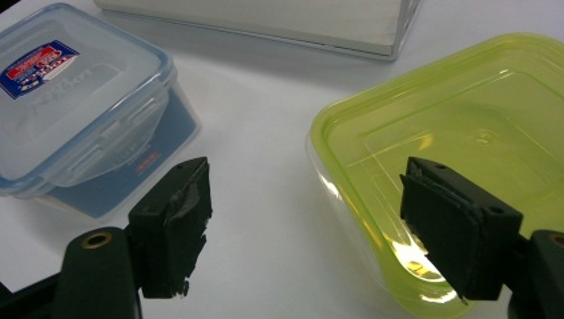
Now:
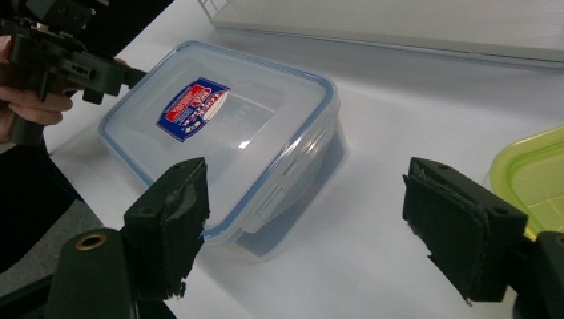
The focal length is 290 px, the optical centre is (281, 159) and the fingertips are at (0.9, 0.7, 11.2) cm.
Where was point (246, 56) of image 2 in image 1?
[103, 24]
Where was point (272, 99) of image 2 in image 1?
[113, 66]
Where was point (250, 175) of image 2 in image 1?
[70, 133]
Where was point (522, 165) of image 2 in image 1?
[336, 126]
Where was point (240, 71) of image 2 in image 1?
[94, 38]
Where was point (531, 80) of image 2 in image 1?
[367, 69]
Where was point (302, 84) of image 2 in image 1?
[144, 56]
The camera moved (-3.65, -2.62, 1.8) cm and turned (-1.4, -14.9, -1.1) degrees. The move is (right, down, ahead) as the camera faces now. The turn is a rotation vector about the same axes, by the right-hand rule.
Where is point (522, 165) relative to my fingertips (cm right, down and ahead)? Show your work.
Same point in image 1: (336, 126)
Lens distortion: small
With the camera's turn undone = (336, 126) rotated by (1.4, 14.9, 1.1) degrees = (421, 117)
Shift in x = 421 - 522 = -101 px
Pixels from centre = 421 - 281 = 140 px
Depth = (focal length * move right - pixels from centre * move ahead) / shift = (290 * (-3.65) - 140 * 1.8) / (-101) = (-1058.5 - 252) / (-101) = -1310.5 / (-101) = 13.0 cm
Right of the camera = (x - centre x) * depth / focal length = (522 - 281) * 13.0 / 290 = 10.8 cm
Down from the camera = (y - centre y) * depth / focal length = (165 - 159) * 13.0 / 290 = 0.3 cm
Offset = (right, down, depth) - fingertips = (10.8, 0.3, 13.0) - (0.9, 0.7, 11.2) = (9.9, -0.4, 1.8) cm
If I closed now, would that point be between the fingertips? no
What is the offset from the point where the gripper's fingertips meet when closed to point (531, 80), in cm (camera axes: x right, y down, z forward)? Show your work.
Same point in image 1: (367, 69)
Lens distortion: small
With the camera's turn undone = (367, 69) rotated by (1.4, 14.9, 1.1) degrees = (462, 52)
Shift in x = 462 - 531 = -69 px
Pixels from centre = 462 - 281 = 181 px
Depth = (focal length * move right - pixels from centre * move ahead) / shift = (290 * (-3.65) - 181 * 1.8) / (-69) = (-1058.5 - 325.8) / (-69) = -1384.3 / (-69) = 20.1 cm
Right of the camera ~ 17.5 cm
Down from the camera ~ -5.5 cm
Offset = (right, down, depth) - fingertips = (17.5, -5.5, 20.1) - (0.9, 0.7, 11.2) = (16.6, -6.2, 8.9) cm
If I closed now, would that point be between the fingertips? no
